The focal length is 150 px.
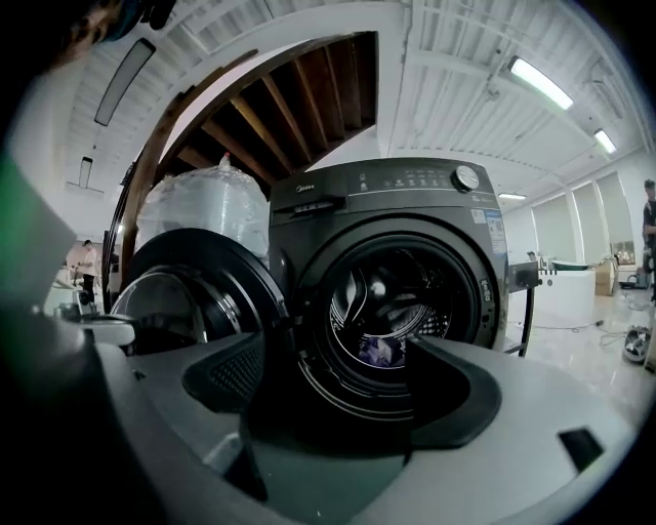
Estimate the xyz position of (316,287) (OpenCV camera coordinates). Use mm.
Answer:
(-37, 57, 334)

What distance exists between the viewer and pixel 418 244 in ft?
0.98

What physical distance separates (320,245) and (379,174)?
0.671 ft

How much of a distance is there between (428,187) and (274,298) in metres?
0.40

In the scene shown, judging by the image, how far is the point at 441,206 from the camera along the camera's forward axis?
280 mm

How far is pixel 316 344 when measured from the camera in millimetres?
333

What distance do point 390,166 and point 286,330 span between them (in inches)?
16.47

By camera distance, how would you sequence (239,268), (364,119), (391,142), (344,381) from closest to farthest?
(239,268) < (344,381) < (364,119) < (391,142)

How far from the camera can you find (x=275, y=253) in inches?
14.15

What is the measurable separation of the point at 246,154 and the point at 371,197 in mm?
1534

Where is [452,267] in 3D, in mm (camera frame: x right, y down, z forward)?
(256, 12, 285)

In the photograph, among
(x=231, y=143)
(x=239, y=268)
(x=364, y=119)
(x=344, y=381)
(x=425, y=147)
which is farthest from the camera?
(x=425, y=147)

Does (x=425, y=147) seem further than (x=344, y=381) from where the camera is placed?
Yes

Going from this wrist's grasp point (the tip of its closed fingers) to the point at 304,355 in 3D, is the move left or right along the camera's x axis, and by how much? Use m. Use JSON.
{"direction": "left", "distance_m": 0.054}

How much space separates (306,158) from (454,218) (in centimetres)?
186.9

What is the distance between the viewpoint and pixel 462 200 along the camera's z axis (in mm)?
272

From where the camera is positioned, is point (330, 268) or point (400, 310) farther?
point (400, 310)

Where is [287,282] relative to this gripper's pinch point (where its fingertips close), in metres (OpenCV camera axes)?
(-0.098, -0.005, 0.240)

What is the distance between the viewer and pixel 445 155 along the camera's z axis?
2.12 meters

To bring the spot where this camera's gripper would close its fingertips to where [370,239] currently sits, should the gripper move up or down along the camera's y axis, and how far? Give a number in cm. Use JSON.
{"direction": "up", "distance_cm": 9.9}

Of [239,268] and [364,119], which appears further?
[364,119]

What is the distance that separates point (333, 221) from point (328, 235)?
31mm

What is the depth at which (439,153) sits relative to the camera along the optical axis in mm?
2135

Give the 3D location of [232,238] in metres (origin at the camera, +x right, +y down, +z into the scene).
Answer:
(-0.401, -0.092, 0.550)

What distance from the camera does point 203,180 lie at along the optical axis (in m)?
0.47

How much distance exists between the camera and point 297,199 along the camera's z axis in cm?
35.0

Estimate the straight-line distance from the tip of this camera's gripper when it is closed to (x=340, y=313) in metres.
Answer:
0.72
